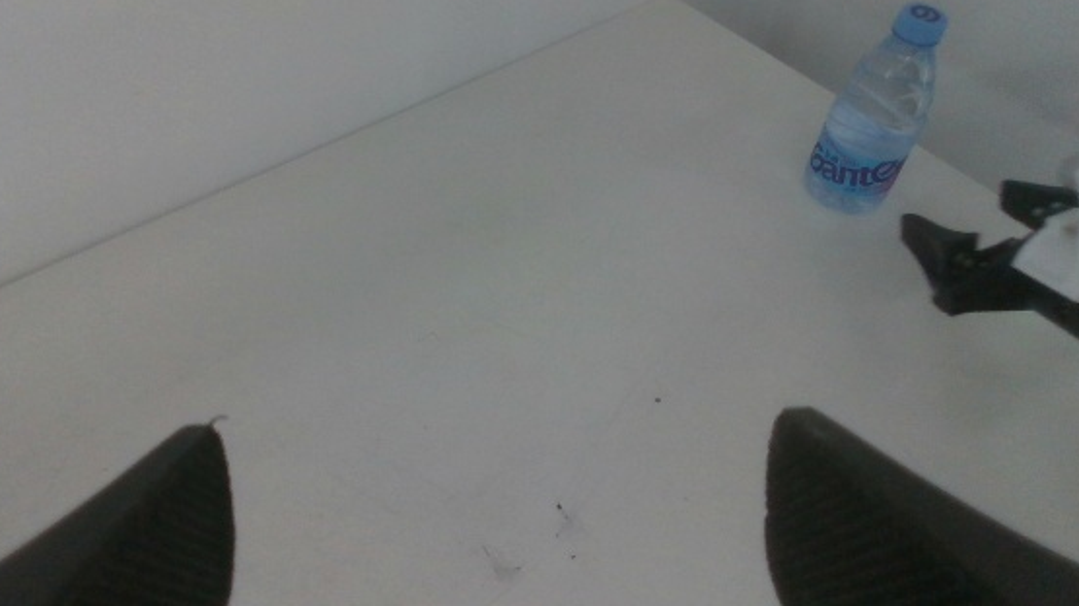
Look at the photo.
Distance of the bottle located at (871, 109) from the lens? I'd estimate 62 centimetres.
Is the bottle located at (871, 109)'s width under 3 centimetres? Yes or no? No.
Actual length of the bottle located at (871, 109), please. My estimate is 16 centimetres.
